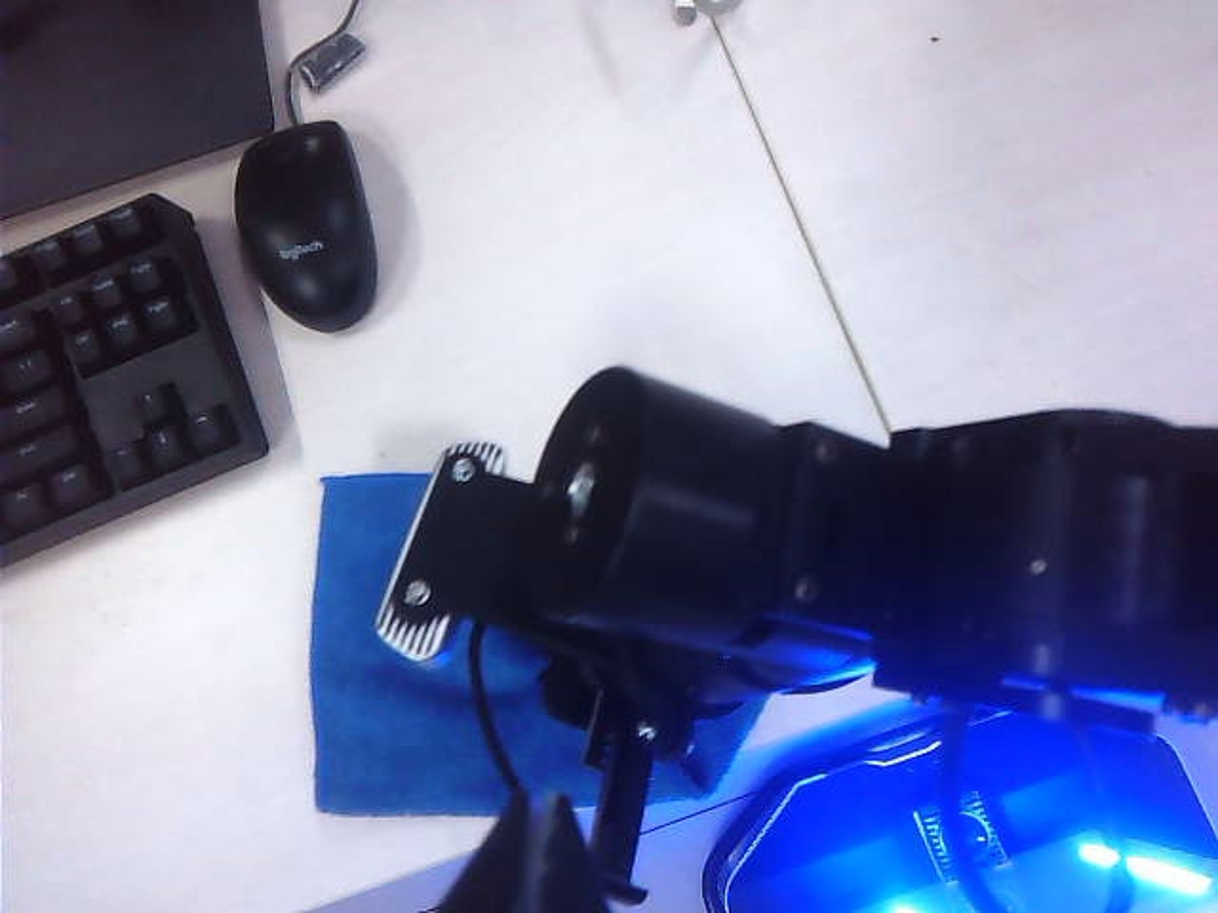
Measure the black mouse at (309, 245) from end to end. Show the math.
True size: about 10.3 cm
Endpoints: (282, 132), (329, 330)
Size in pixels = sqrt((329 - 282)^2 + (330 - 132)^2) = 204 px
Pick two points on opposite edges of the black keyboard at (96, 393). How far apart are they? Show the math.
True size: about 13.2 cm
Endpoints: (34, 244), (143, 504)
Size in pixels = sqrt((143 - 34)^2 + (504 - 244)^2) = 282 px
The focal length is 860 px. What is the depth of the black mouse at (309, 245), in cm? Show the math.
Depth = focal length * true size / size in pixels = 860 * 10.3 / 204 = 43.4 cm
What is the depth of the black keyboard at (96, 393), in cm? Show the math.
Depth = focal length * true size / size in pixels = 860 * 13.2 / 282 = 40.3 cm
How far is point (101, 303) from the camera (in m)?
0.401
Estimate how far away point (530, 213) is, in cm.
43.6
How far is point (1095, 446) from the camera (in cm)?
16.7
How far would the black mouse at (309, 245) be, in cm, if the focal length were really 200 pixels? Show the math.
Depth = focal length * true size / size in pixels = 200 * 10.3 / 204 = 10.1 cm
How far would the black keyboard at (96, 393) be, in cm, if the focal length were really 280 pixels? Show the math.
Depth = focal length * true size / size in pixels = 280 * 13.2 / 282 = 13.1 cm
